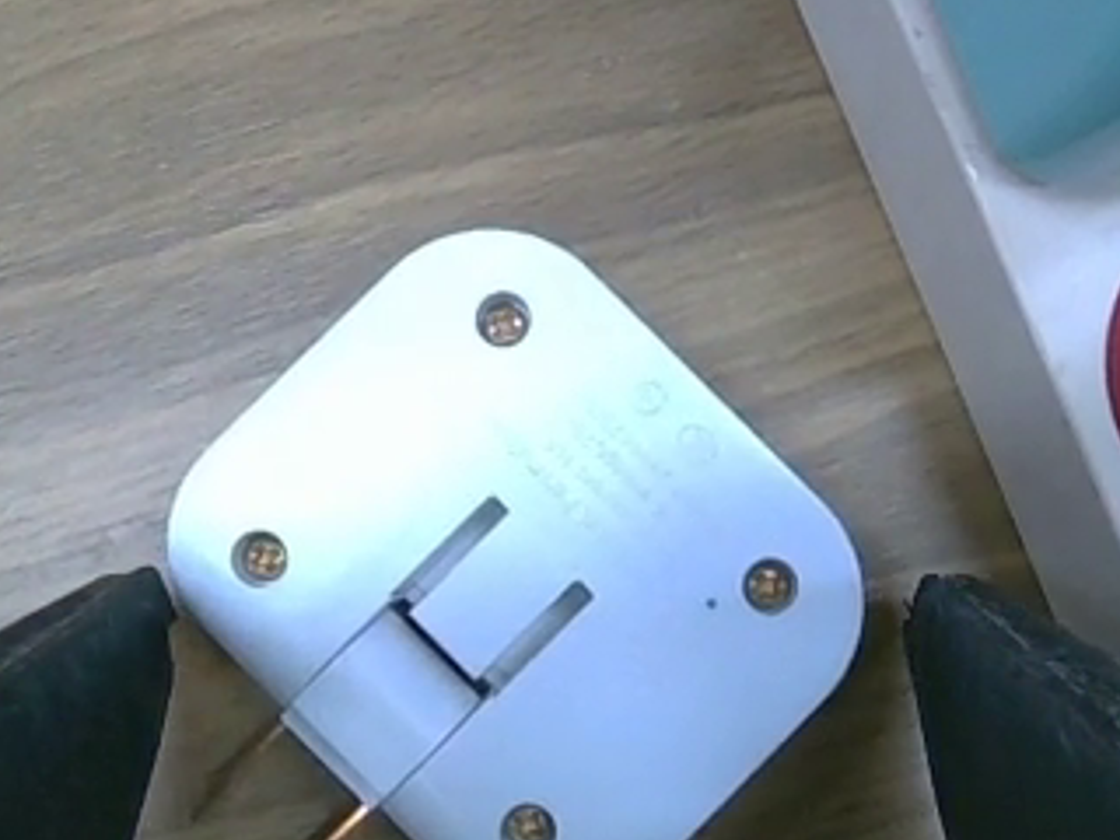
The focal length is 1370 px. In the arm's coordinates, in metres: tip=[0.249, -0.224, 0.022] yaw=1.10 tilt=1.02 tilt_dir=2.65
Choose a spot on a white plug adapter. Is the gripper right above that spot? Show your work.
White plug adapter: pixel (509, 565)
Where the gripper would land: (540, 602)
Error right in the picture ≈ -0.003 m
Error up in the picture ≈ 0.004 m
Picture right, in the arm's axes = (cos(yaw), sin(yaw)) = (cos(1.10), sin(1.10)) = (0.454, 0.891)
Picture up, in the arm's axes = (-sin(yaw), cos(yaw)) = (-0.891, 0.454)
Move = error right * picture right + error up * picture up = -0.003 * (0.454, 0.891) + 0.004 * (-0.891, 0.454) = (-0.005, -0.001) m
New position = tip + move = (0.249, -0.224) + (-0.005, -0.001) = (0.244, -0.225) m
Distance to move = sqrt((-0.005)^2 + (-0.001)^2) = 0.005 m
Lined up (within 0.02 m)? 0.005 < 0.02, so yes
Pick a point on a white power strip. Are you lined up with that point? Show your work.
White power strip: pixel (1016, 260)
Where the gripper would land: (540, 602)
Error right in the picture ≈ 0.047 m
Error up in the picture ≈ 0.033 m
Picture right, in the arm's axes = (cos(yaw), sin(yaw)) = (cos(1.10), sin(1.10)) = (0.454, 0.891)
Picture up, in the arm's axes = (-sin(yaw), cos(yaw)) = (-0.891, 0.454)
Move = error right * picture right + error up * picture up = 0.047 * (0.454, 0.891) + 0.033 * (-0.891, 0.454) = (-0.008, 0.057) m
New position = tip + move = (0.249, -0.224) + (-0.008, 0.057) = (0.241, -0.167) m
Distance to move = sqrt((-0.008)^2 + 0.057^2) = 0.058 m
Lined up (within 0.02 m)? 0.058 >= 0.02, so no
